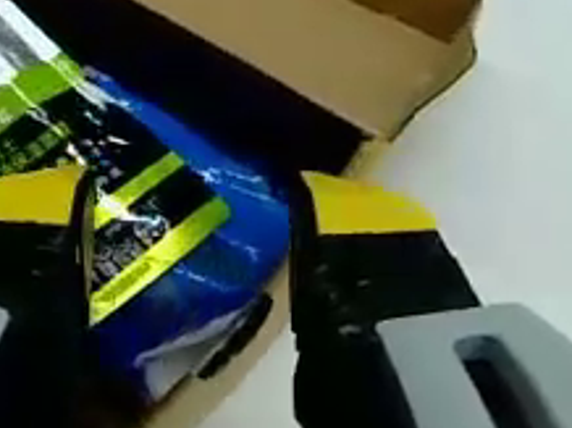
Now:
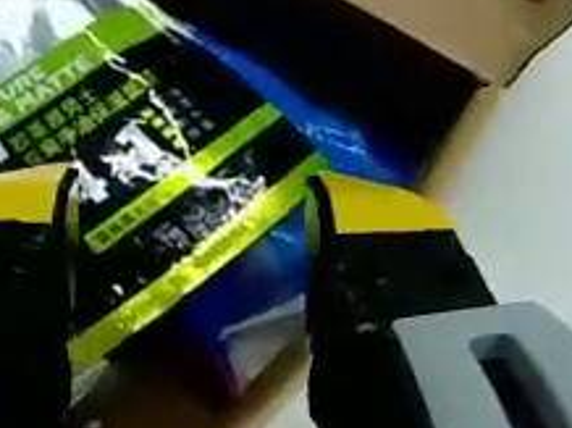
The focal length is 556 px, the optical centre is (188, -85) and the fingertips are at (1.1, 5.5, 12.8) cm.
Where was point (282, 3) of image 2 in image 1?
[186, 59]
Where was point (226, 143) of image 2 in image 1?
[133, 188]
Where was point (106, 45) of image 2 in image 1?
[27, 97]
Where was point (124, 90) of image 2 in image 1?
[41, 140]
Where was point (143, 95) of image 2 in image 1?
[58, 145]
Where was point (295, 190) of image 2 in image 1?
[199, 230]
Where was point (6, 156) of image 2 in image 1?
out of view
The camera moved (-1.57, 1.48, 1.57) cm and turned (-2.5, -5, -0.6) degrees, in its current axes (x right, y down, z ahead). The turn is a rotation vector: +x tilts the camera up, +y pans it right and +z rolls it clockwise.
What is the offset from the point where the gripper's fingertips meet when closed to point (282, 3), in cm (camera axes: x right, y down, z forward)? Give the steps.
In image 1: (186, 59)
Lens distortion: small
Without the rotation = (186, 59) rotated by (2.5, 5, 0.6) degrees = (233, 34)
Disparity in x = 233 − 282 = -49 px
Pixels from centre = 233 − 188 = 45 px
Depth = (focal length × move right − pixels from centre × move ahead) / disparity = (556 × (-1.57) − 45 × 1.57) / (-49) = (-872.92 − 70.65) / (-49) = -943.57 / (-49) = 19.3 cm
Right of the camera = (x − centre x) × depth / focal length = (282 − 188) × 19.3 / 556 = 3.3 cm
Down from the camera = (y − centre y) × depth / focal length = (3 − (-85)) × 19.3 / 556 = 3.1 cm
From the fingertips = (right, down, depth) − fingertips = (3.3, 3.1, 19.3) − (1.1, 5.5, 12.8) = (2.2, -2.4, 6.5) cm
If I closed now, would that point be between the fingertips? no
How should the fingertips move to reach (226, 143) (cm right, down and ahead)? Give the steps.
In image 1: (133, 188)
Lens distortion: too large to triangulate
Estimated depth ≈ 15.3 cm
Right of the camera ≈ 1.1 cm
Down from the camera ≈ 6.7 cm
From the fingertips = (right, down, depth) − fingertips = (1.1, 6.7, 15.3) − (1.1, 5.5, 12.8) = (0.0, 1.2, 2.5) cm
If I closed now, would that point be between the fingertips? no
